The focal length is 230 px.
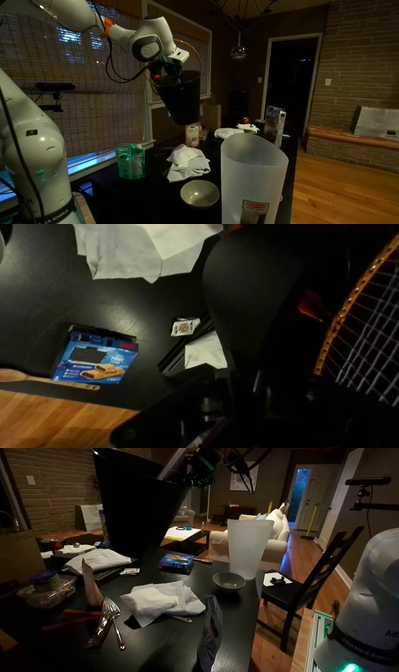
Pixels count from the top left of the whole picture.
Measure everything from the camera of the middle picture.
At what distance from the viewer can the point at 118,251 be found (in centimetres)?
51.2

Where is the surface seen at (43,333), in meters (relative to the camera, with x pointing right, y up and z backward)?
(-0.390, 0.009, -0.567)

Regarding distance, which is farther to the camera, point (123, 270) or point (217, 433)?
point (123, 270)

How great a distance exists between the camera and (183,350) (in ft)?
2.751

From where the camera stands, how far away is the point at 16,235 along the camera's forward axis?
42.3cm

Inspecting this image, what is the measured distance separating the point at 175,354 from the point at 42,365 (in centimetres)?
40.4

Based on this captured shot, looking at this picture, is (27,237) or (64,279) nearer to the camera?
(27,237)

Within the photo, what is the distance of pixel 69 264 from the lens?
0.495 metres

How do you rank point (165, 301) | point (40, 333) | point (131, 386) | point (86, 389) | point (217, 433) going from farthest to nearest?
point (131, 386), point (86, 389), point (165, 301), point (40, 333), point (217, 433)

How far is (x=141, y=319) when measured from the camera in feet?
2.243

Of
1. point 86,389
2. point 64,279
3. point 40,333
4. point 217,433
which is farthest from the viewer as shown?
point 86,389

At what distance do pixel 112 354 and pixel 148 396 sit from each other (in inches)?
14.30

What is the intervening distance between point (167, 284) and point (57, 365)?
365 mm

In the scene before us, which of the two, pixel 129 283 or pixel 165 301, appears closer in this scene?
pixel 129 283

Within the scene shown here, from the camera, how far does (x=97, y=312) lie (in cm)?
60.0

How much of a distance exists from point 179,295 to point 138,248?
19.9 cm

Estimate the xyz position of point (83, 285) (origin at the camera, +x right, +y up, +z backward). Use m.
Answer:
(-0.276, 0.122, -0.541)

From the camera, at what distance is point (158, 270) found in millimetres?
592

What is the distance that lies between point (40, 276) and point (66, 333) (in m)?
0.163

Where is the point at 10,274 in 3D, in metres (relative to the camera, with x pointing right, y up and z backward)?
(-0.379, 0.126, -0.456)

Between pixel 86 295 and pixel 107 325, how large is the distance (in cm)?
10.9

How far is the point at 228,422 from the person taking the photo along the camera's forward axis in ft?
0.303

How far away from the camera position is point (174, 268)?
2.009ft
